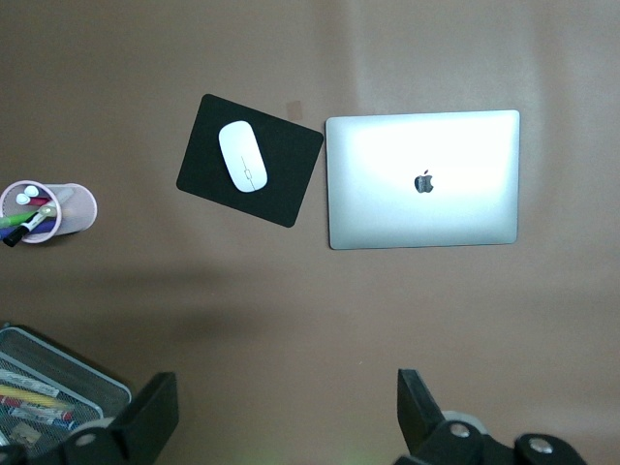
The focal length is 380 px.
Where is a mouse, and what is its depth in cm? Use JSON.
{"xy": [237, 139], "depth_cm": 59.0}
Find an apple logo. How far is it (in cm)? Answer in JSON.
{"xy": [422, 181], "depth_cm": 60.1}
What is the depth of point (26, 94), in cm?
61.4
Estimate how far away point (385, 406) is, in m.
0.66
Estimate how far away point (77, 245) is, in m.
0.64
